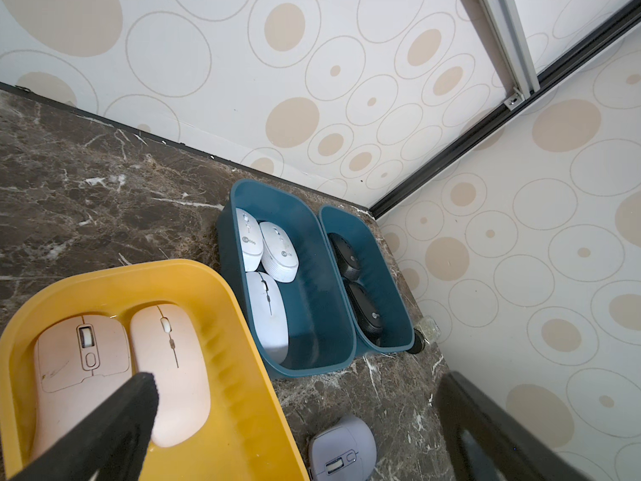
From the hand's current position, the yellow box seen at (x=243, y=444) is to the left.
The separation between the fingertips and the white mouse seen at (x=167, y=349) measures 19.7 cm.
The yellow box seen at (x=243, y=444) is at a depth of 26.7 cm.
To point straight at the yellow box seen at (x=243, y=444), the robot's hand shifts in its camera picture down.
